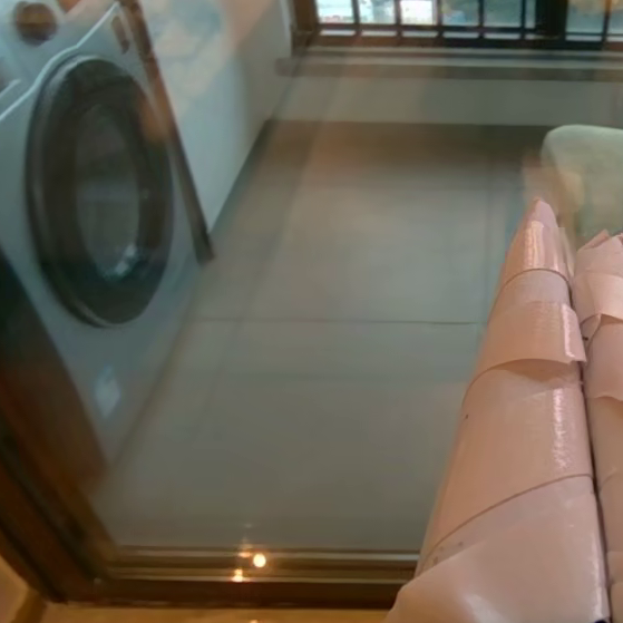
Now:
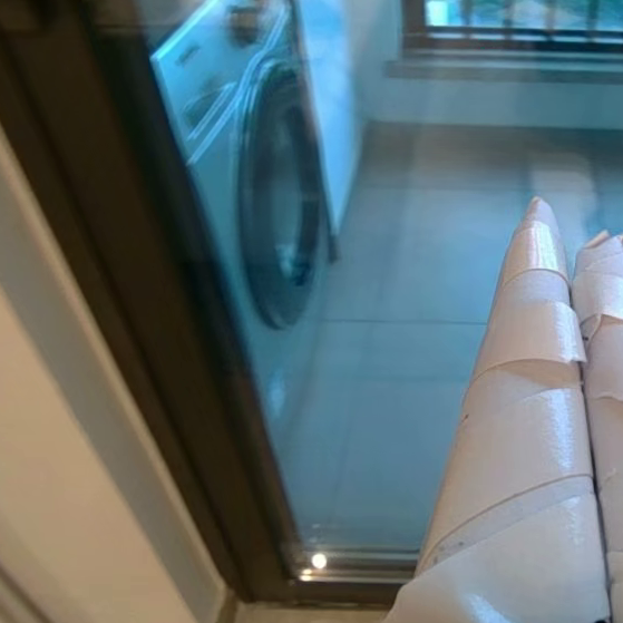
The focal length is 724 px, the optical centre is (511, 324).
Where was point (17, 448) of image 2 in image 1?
out of view
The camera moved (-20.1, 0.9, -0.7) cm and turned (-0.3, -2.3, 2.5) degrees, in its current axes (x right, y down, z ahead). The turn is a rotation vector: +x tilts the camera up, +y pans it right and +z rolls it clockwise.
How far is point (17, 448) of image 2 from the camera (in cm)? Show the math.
Match in image 1: out of view, so can't triangulate
Depth: about 72.3 cm
